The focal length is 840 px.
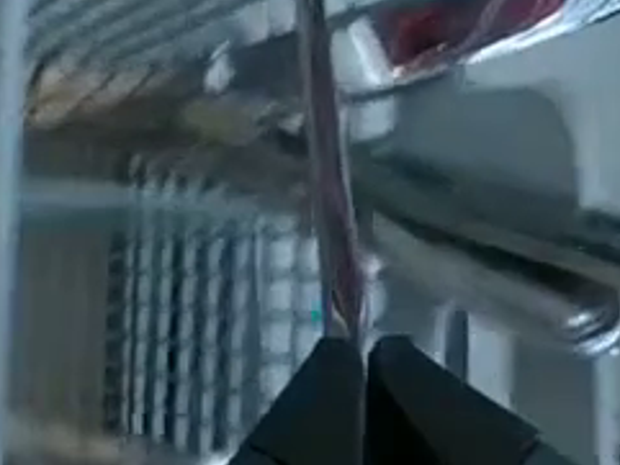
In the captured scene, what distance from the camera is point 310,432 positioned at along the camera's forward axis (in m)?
0.08

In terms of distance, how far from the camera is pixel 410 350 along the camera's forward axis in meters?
0.10

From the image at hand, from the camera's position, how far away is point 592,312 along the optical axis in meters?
0.15

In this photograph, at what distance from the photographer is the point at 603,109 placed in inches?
79.11

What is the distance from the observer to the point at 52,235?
0.27m

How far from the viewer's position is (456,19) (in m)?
0.18

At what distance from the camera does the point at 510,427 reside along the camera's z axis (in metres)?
0.08
